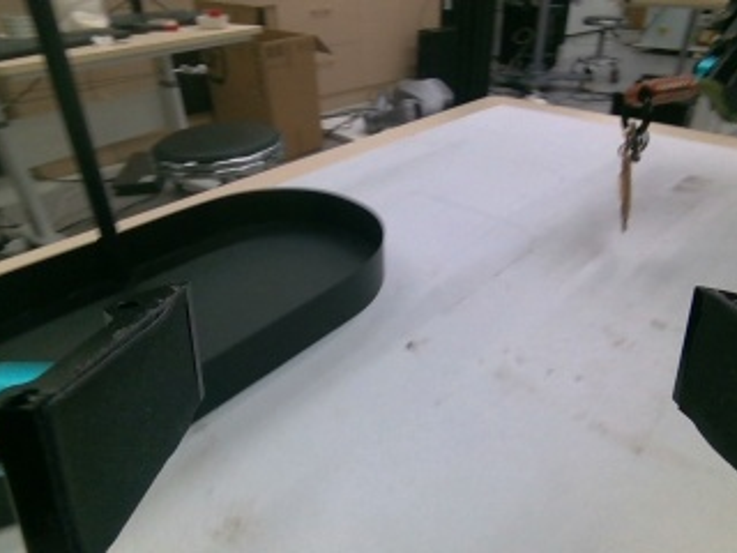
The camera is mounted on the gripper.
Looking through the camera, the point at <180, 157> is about 44.8 inches away.
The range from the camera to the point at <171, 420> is 3.2 inches.
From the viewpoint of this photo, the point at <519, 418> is 9.2 inches away.
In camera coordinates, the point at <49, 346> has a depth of 11.3 inches.
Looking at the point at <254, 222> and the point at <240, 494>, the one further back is the point at <254, 222>.
